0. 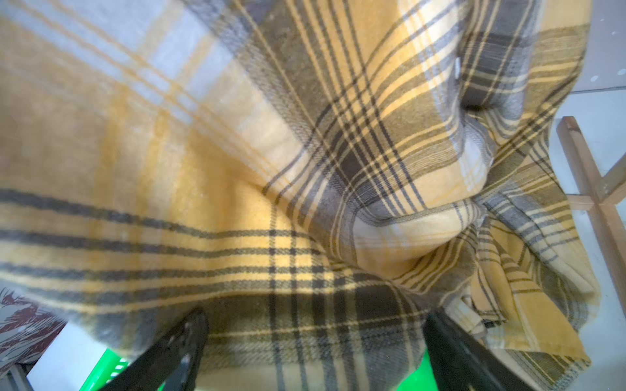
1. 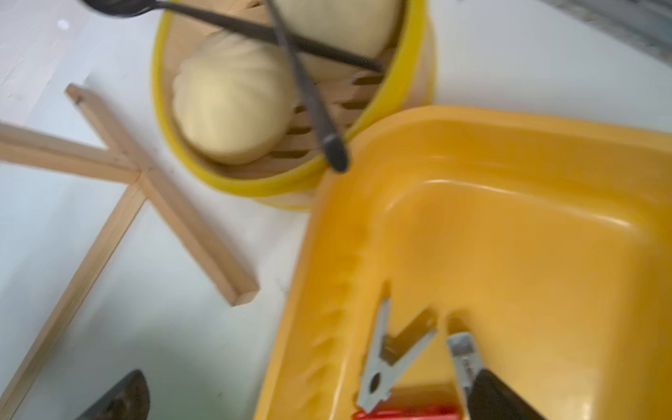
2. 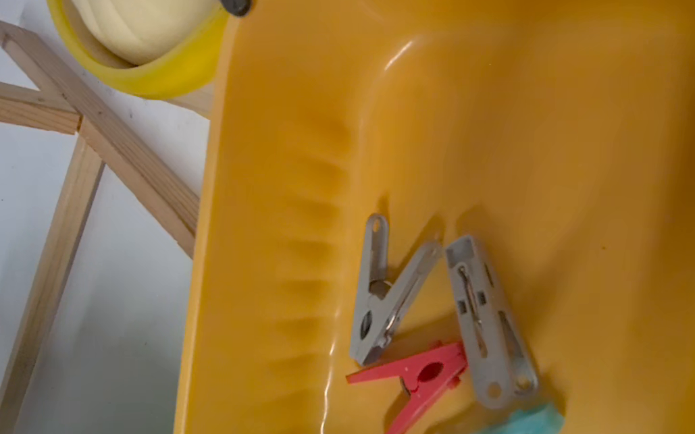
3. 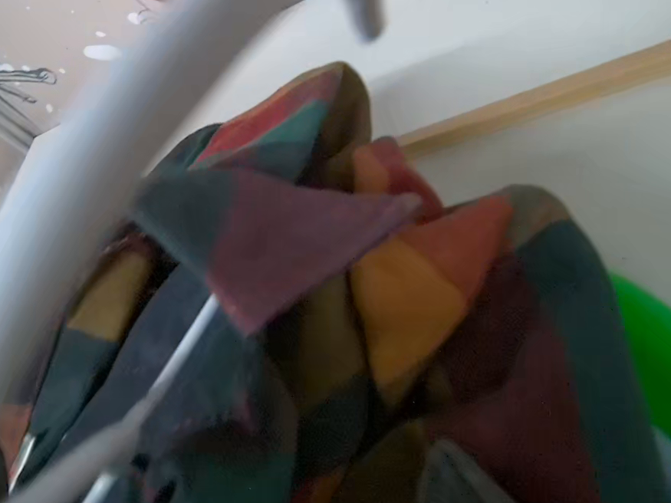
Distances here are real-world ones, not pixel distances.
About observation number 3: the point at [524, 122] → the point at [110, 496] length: 322 mm
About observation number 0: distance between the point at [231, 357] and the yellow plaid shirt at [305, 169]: 97 mm
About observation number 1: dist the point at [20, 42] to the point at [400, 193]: 456 mm
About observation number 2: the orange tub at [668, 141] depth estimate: 131 mm
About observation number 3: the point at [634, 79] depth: 320 mm
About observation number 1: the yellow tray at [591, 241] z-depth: 163 mm
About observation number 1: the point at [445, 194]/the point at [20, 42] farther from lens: The point at [20, 42]
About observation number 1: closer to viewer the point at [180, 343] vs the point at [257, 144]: The point at [257, 144]
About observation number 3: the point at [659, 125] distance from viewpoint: 309 mm
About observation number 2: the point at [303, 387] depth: 197 mm
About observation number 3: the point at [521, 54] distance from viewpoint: 370 mm
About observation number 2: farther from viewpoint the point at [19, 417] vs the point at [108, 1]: The point at [19, 417]
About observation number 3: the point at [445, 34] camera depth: 412 mm
